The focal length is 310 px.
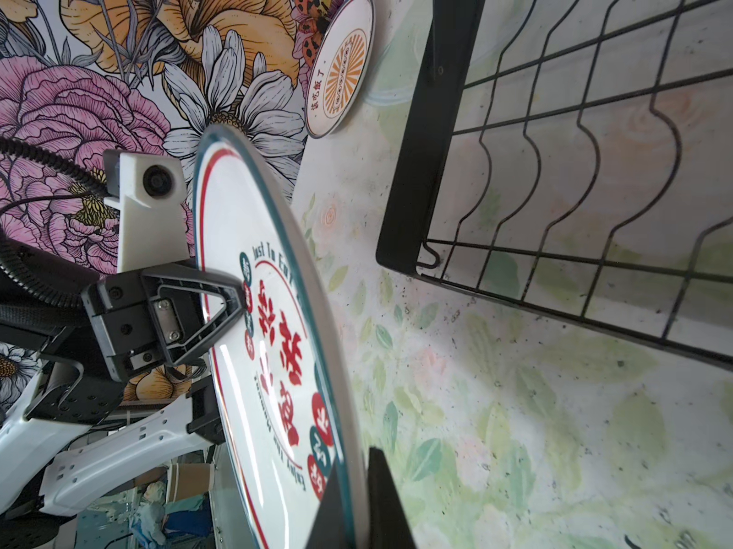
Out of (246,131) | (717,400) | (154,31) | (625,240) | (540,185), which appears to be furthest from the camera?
(246,131)

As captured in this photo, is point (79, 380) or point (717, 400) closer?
point (717, 400)

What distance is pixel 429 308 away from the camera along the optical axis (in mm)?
304

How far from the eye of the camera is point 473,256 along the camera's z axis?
272 mm

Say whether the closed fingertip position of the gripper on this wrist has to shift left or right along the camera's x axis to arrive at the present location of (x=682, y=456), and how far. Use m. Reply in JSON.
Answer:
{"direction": "right", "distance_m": 0.166}

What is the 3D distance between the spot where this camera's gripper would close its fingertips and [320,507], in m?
0.026

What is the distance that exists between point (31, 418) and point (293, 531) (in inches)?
11.24

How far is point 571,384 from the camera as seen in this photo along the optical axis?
7.89 inches

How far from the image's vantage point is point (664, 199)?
0.576 ft

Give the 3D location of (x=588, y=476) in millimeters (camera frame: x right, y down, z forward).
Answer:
(136, 116, 186)

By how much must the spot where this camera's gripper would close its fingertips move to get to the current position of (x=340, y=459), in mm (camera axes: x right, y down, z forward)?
(-2, -18, -27)

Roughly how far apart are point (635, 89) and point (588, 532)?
9.79 inches

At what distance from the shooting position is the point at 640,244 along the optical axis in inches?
7.14

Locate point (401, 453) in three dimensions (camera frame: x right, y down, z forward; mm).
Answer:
(35, 170, 305)

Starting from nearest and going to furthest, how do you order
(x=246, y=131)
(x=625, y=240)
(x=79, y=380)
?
1. (x=625, y=240)
2. (x=79, y=380)
3. (x=246, y=131)

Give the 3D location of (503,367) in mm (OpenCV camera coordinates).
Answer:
(106, 68, 238)

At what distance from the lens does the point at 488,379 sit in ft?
0.806

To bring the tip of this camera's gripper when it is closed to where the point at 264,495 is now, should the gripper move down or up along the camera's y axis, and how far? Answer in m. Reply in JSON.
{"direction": "down", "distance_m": 0.067}

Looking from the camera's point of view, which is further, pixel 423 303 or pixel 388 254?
pixel 423 303

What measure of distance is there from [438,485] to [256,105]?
25.27 inches

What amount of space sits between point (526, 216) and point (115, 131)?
62.0 centimetres

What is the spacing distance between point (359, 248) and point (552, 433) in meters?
0.282

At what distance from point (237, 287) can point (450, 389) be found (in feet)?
0.653

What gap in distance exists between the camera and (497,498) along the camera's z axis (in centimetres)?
22.5

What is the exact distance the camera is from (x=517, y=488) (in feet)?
0.709

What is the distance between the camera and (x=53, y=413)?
0.261 metres

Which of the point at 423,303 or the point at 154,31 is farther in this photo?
the point at 154,31
